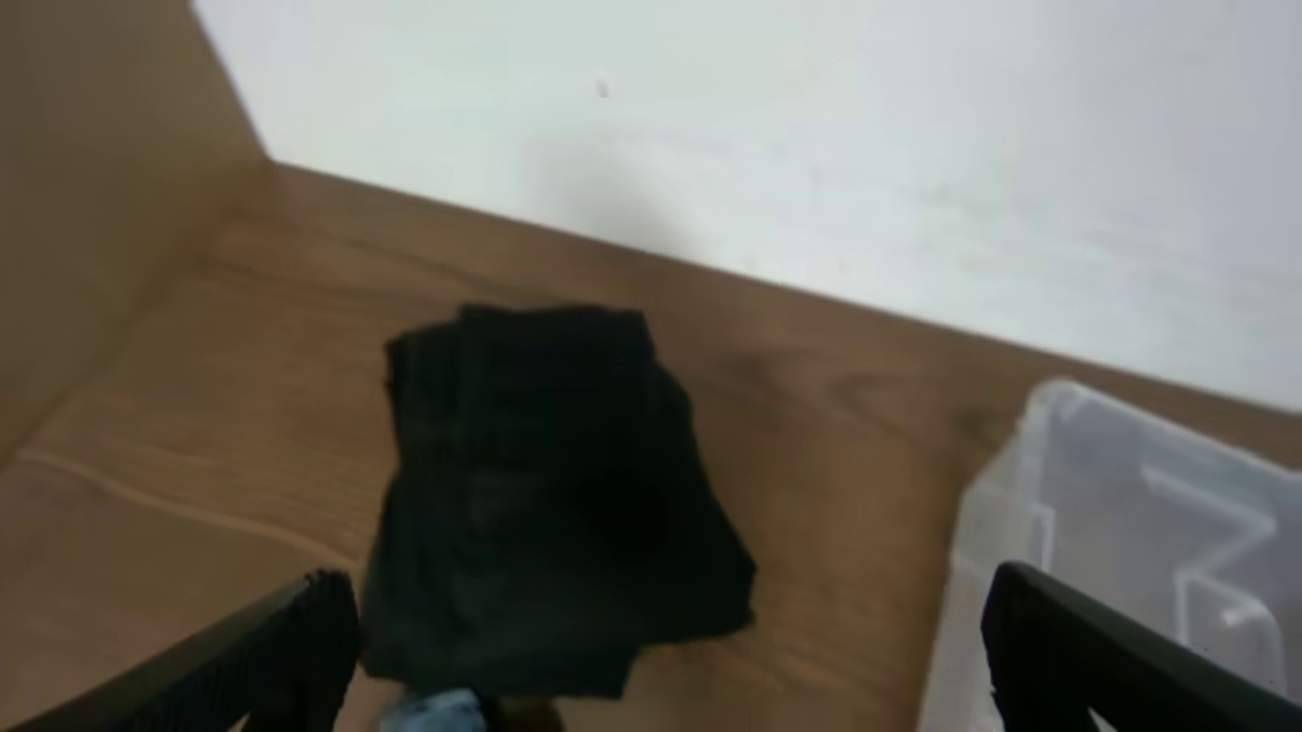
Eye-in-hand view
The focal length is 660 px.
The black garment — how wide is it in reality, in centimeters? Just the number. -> 22.9
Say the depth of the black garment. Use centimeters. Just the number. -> 44.9
